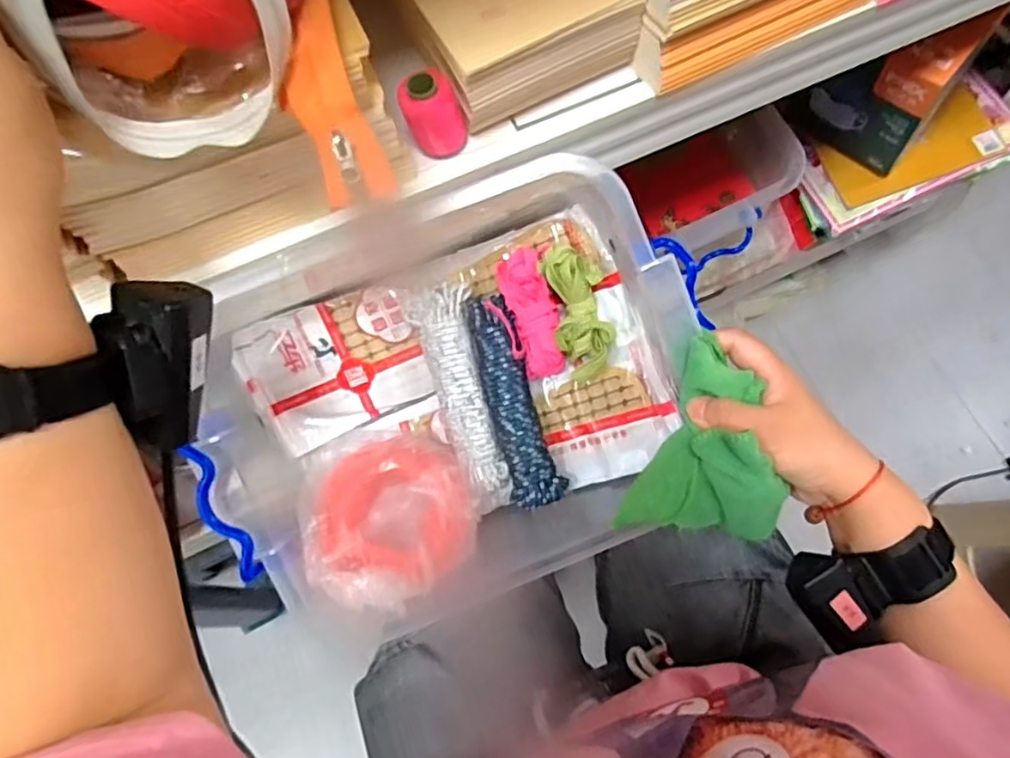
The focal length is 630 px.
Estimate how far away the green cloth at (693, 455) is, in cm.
40.5
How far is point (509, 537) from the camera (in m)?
0.384
